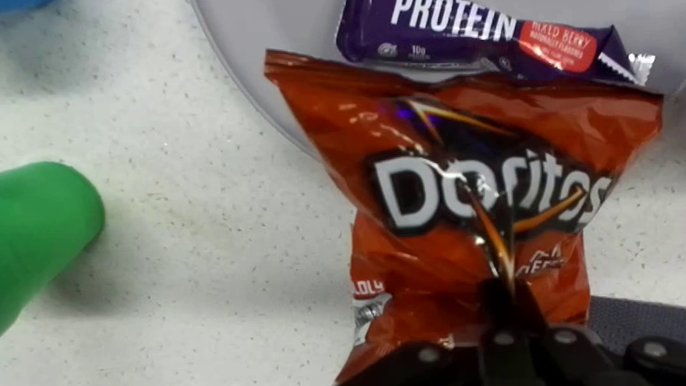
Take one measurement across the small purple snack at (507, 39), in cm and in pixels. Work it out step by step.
Physical size ≈ 13.4 cm
Edge pixels: (340, 22), (627, 52)
Size in the image = √((627 − 340)² + (52 − 22)²) = 289 px
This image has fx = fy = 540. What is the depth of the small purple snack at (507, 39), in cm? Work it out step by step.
Distance = focal length × physical size / size in the image = 540 × 13.4 / 289 = 25.0 cm
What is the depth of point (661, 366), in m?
0.113
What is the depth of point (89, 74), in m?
0.309
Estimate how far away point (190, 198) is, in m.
0.340
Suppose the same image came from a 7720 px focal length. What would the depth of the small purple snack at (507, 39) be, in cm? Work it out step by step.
Distance = focal length × physical size / size in the image = 7720 × 13.4 / 289 = 358.0 cm
